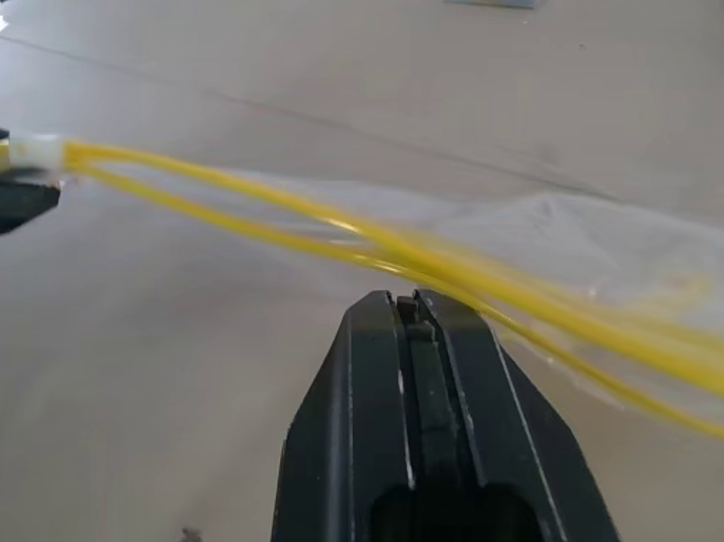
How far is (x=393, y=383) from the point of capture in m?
0.07

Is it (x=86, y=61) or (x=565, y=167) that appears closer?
(x=565, y=167)

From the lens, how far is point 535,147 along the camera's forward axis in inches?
11.35

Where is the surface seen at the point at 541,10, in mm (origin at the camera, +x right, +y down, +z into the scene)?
(129, -188, 399)

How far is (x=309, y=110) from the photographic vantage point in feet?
1.12

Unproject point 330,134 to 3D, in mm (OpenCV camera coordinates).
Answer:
(-18, -78, 318)

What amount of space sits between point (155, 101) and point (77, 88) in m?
0.08

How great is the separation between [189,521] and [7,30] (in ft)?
1.81

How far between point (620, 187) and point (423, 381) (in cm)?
22.7

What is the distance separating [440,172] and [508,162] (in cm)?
3.4

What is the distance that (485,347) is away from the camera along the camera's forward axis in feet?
0.24

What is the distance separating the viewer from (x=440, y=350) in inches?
2.88

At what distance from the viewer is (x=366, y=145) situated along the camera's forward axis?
306 mm

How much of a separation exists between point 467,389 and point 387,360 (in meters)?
0.01

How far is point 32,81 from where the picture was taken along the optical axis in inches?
16.88

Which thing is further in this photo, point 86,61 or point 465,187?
point 86,61

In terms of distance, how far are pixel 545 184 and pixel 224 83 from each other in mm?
233

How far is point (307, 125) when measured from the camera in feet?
1.07

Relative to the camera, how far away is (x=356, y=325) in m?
0.08

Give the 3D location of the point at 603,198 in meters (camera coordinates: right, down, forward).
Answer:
(0.109, -0.033, 0.255)
